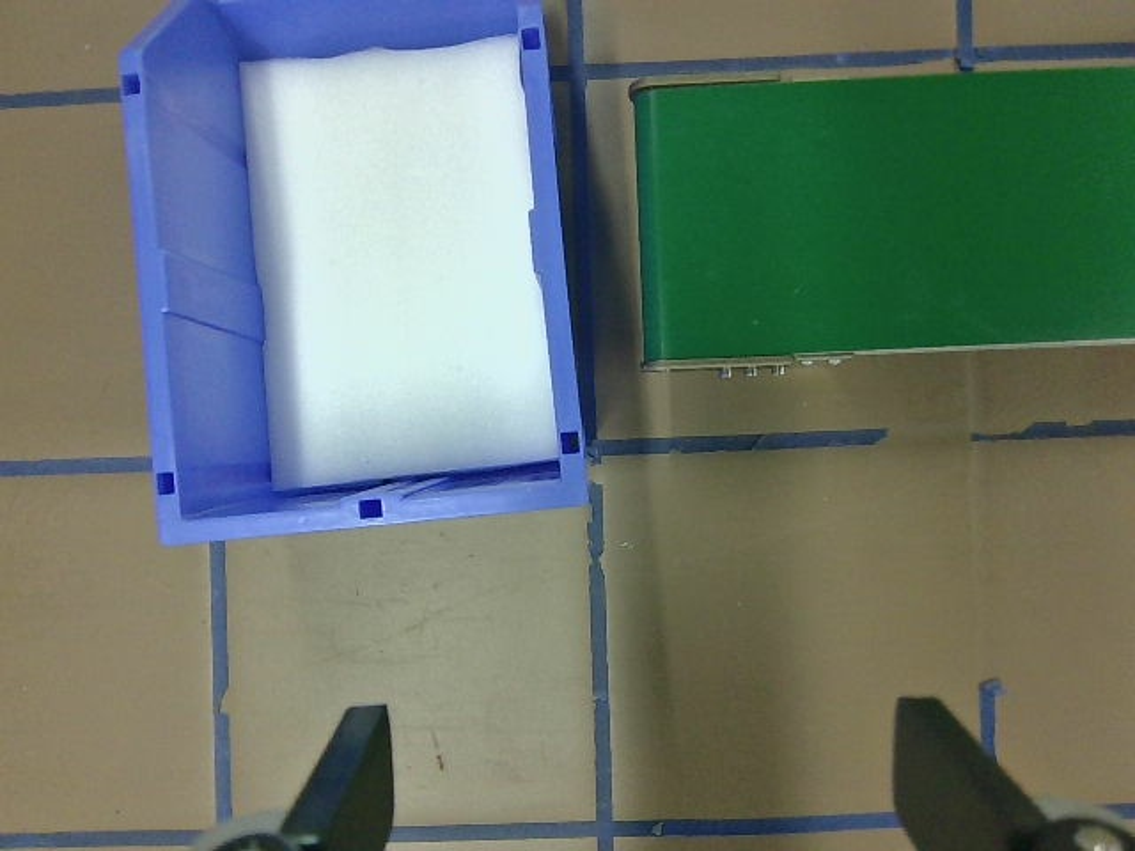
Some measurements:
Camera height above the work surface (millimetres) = 516
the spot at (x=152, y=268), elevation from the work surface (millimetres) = 137
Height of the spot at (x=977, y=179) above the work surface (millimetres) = 75
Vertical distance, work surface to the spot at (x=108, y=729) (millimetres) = 0
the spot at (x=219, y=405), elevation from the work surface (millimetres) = 93
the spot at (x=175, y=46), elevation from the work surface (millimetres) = 110
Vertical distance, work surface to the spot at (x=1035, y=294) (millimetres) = 76
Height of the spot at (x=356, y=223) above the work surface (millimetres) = 36
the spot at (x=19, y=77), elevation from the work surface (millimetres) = 0
